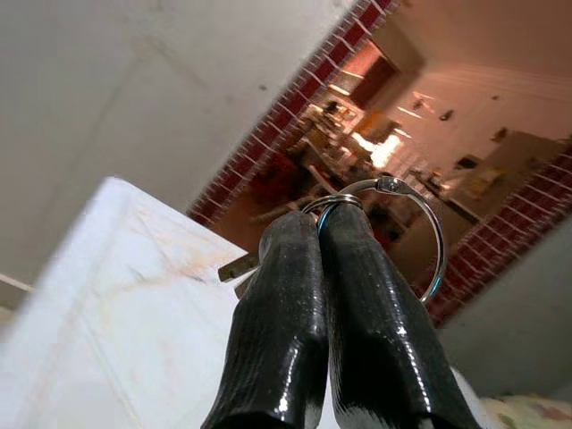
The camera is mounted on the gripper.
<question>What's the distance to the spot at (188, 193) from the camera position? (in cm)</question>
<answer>96.4</answer>
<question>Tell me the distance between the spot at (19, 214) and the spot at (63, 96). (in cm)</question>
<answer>31.7</answer>
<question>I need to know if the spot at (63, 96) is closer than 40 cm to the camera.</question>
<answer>Nope.</answer>
